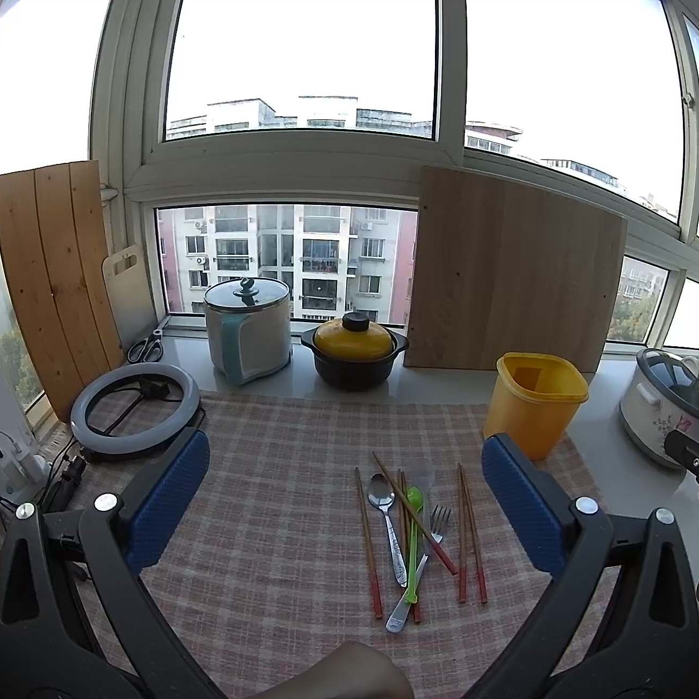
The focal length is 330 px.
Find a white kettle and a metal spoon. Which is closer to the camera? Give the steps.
White kettle: pixel (248, 321), depth: about 54.7 cm
Metal spoon: pixel (379, 491), depth: about 40.2 cm
Compare the depths: 40.2 < 54.7
Closer to the camera: metal spoon
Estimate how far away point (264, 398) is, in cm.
57.2
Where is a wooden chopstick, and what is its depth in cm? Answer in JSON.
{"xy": [472, 520], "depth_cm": 35.6}
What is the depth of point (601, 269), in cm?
59.5
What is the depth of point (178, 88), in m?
0.518
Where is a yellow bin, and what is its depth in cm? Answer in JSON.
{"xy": [522, 413], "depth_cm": 39.7}
